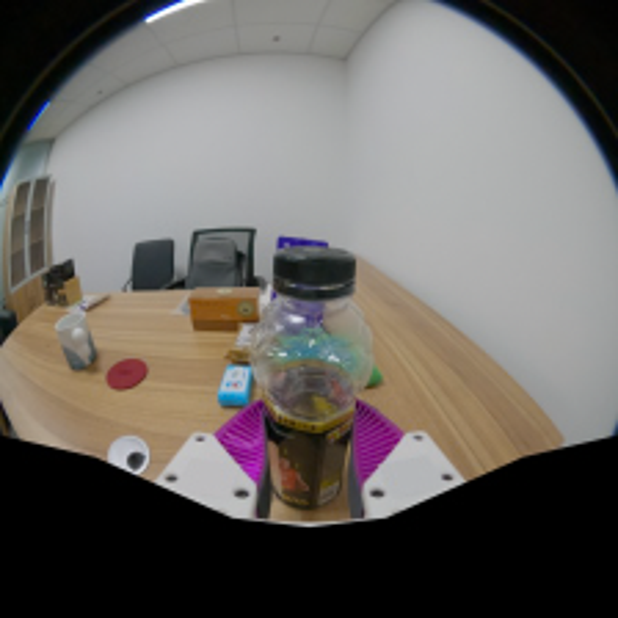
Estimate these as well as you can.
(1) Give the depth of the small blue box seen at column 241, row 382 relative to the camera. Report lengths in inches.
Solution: 12.8
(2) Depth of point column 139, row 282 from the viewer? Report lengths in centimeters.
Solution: 145.5
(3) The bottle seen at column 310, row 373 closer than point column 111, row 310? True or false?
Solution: true
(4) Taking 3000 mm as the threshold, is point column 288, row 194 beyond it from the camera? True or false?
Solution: false
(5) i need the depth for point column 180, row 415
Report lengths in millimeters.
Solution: 273
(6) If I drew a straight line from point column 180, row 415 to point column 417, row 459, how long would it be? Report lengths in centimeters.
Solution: 31.1
